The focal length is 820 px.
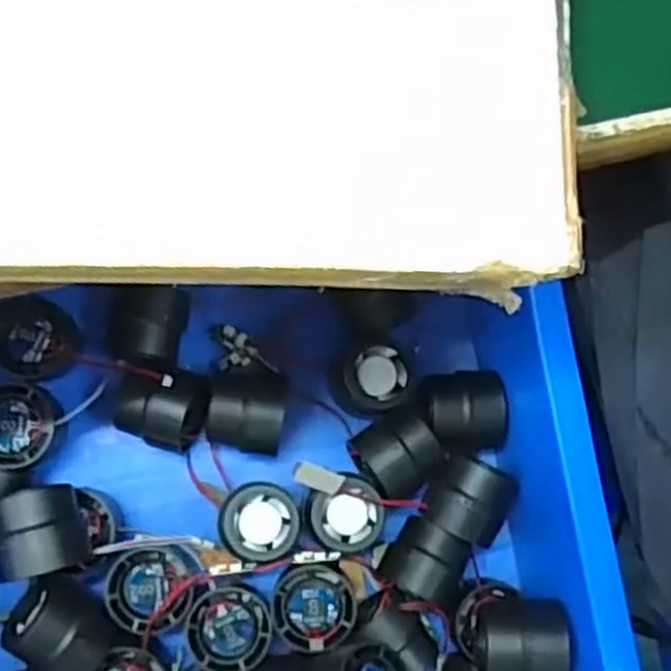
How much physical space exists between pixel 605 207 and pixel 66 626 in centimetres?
39.6

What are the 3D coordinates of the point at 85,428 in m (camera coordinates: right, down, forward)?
(-0.172, 0.065, 0.559)

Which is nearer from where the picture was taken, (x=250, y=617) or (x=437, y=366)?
(x=250, y=617)

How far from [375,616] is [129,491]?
0.188m

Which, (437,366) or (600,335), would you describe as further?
(437,366)

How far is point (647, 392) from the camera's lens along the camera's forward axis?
0.454 metres

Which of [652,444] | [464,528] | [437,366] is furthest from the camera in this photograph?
[437,366]

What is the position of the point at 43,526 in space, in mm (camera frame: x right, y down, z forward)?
(-164, 108, 455)

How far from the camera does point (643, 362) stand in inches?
17.87

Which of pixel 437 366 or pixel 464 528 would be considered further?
pixel 437 366

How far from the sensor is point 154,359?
53.4 centimetres

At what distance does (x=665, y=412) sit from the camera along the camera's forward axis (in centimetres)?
44.8

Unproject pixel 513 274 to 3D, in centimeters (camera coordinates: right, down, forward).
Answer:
(6.4, -2.1, 29.6)

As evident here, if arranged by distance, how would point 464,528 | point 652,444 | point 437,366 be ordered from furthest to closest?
point 437,366 → point 464,528 → point 652,444

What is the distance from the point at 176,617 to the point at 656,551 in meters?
0.302

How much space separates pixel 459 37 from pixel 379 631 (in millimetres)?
350

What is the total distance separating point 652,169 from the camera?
0.451m

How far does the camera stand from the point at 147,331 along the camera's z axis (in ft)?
1.742

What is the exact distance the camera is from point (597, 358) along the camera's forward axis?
505 mm

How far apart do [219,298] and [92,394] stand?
0.108m

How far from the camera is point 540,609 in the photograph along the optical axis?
49.1cm

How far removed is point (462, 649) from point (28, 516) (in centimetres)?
28.2

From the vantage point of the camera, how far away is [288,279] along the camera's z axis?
0.958ft
